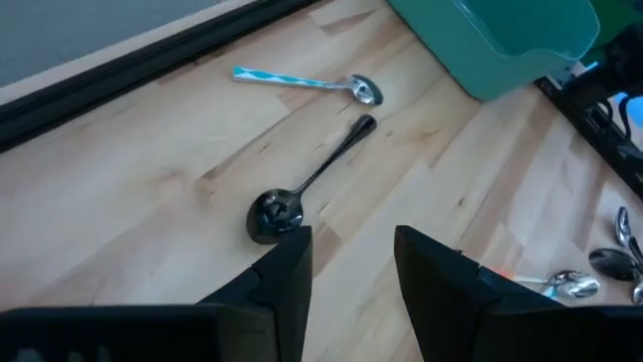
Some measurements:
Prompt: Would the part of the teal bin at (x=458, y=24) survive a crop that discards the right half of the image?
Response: no

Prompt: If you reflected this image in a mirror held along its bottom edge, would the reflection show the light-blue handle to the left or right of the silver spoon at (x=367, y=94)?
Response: left

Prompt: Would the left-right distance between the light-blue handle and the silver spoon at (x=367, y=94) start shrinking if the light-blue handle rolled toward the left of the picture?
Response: no

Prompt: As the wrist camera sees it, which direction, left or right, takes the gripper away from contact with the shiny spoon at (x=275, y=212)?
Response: right

